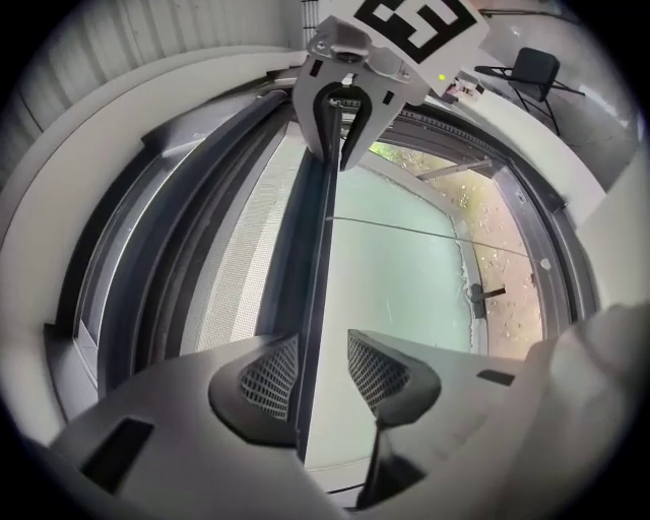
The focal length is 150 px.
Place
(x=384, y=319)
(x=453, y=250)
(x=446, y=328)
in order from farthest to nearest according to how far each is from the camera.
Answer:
(x=453, y=250) > (x=446, y=328) > (x=384, y=319)

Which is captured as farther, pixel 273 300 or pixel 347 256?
pixel 347 256

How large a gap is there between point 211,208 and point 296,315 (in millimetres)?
149

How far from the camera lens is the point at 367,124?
0.386 ft

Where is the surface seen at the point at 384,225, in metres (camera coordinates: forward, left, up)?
(0.383, -0.161, 0.087)

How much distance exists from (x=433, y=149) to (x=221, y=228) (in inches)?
24.21

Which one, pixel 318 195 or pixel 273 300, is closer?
pixel 273 300

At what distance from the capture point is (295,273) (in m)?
0.124

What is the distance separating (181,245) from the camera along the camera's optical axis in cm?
11.5

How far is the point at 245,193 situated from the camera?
0.248 metres

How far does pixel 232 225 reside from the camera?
0.231 m

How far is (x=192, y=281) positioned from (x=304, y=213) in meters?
0.145

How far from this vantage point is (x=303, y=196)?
14.5 cm

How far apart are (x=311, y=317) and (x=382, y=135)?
1.737ft

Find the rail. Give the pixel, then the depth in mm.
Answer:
[317, 264], 131 mm

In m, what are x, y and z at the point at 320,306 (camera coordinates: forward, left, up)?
(0.122, 0.002, -0.039)

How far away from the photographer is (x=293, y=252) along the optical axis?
0.128m

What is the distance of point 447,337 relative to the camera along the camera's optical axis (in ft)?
1.074
